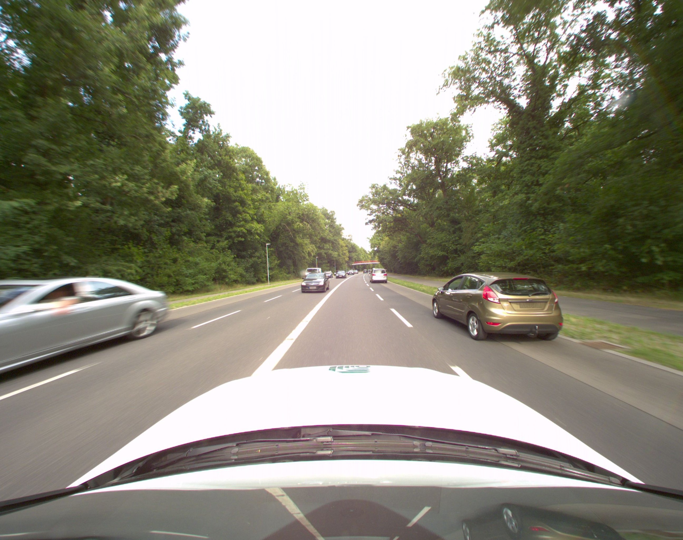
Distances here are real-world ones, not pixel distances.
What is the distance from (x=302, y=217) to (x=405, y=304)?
33396 millimetres

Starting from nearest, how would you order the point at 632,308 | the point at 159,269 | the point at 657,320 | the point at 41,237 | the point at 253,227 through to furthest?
the point at 657,320
the point at 632,308
the point at 41,237
the point at 159,269
the point at 253,227

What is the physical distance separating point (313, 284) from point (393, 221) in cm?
2678

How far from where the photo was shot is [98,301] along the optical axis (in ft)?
16.1

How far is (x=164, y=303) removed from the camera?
6.67m

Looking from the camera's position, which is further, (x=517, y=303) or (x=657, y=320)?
(x=657, y=320)

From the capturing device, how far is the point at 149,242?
21.5 meters

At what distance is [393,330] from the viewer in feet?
21.3

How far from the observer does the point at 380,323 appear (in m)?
7.34

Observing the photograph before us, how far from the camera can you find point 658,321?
653cm

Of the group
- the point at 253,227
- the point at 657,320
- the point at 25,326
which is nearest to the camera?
the point at 25,326

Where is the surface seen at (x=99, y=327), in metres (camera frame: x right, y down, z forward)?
(-4.83, 1.14, 5.00)

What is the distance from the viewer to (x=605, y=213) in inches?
436

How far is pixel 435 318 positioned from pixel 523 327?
3.60 metres

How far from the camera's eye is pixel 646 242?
9.58 metres

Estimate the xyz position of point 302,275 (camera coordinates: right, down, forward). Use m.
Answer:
(-10.22, 1.59, 59.01)

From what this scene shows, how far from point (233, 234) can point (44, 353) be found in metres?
27.9

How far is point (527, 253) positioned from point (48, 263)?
2537 cm

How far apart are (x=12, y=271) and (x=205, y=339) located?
34.9ft

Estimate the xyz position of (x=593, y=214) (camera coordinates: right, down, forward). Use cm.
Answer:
(1079, -232, 1116)

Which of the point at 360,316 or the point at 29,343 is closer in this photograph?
the point at 29,343

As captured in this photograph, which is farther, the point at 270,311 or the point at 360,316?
the point at 270,311

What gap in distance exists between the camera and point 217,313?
9701mm
